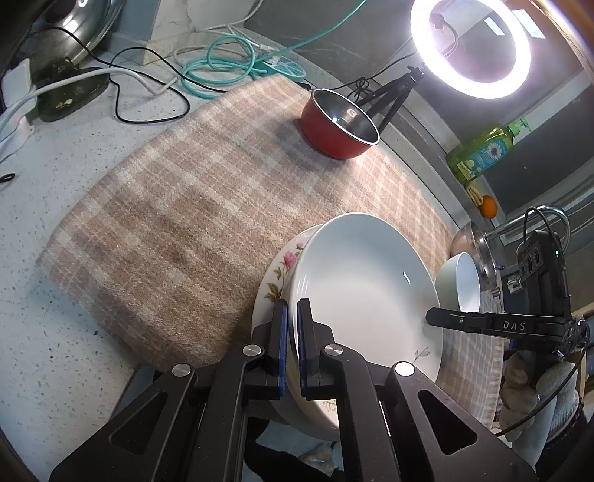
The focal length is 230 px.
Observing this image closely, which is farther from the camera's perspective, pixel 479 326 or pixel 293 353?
pixel 479 326

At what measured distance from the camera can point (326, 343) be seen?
0.277 ft

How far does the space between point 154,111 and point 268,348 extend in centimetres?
31.9

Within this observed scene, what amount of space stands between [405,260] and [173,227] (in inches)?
8.34

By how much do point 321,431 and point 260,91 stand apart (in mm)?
406

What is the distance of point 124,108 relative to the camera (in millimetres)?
204

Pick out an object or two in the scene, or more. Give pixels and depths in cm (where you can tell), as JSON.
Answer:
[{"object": "plaid cloth", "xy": [193, 223], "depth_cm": 17.7}, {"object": "teal cable coil", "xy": [227, 67]}]

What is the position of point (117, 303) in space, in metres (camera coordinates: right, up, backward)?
(-0.129, -0.042, -0.127)

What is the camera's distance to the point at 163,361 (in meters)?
0.133

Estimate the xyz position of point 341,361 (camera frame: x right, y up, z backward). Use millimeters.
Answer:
(17, -40, -71)

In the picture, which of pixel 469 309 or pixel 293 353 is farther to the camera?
pixel 469 309

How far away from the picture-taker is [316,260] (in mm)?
155

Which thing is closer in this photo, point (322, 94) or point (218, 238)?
point (218, 238)

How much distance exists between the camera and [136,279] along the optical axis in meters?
0.140

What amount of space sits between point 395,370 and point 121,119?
1.144 ft

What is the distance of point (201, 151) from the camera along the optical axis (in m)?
0.203

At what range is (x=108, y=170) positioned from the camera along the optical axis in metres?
0.174

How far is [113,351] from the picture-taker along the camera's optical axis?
0.404 feet
